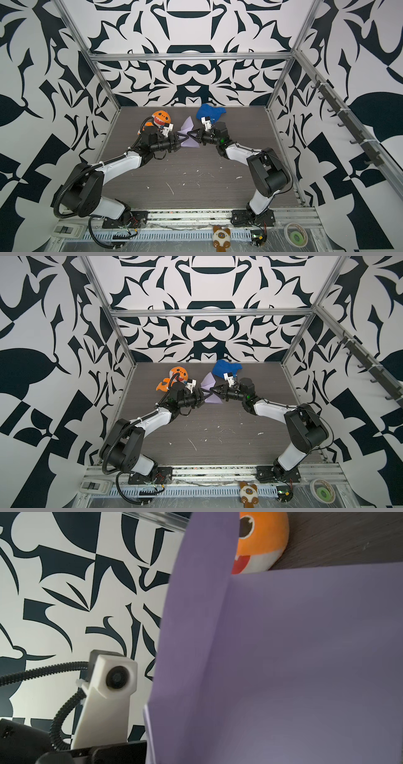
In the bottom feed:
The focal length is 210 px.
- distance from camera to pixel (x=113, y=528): 63 centimetres
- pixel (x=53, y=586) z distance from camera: 56 centimetres
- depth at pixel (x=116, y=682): 16 centimetres
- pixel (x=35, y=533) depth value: 53 centimetres
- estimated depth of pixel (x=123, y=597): 65 centimetres
